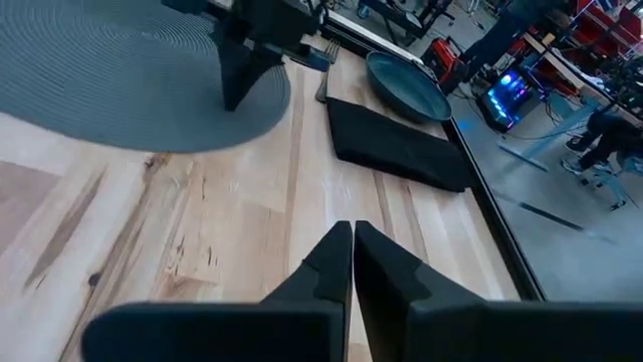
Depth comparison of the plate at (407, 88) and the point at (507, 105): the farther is the point at (507, 105).
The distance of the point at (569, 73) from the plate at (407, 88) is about 9.6 ft.
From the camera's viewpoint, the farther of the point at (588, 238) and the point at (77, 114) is the point at (588, 238).
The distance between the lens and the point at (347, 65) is 2.0 ft.
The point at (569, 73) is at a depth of 9.0 ft.
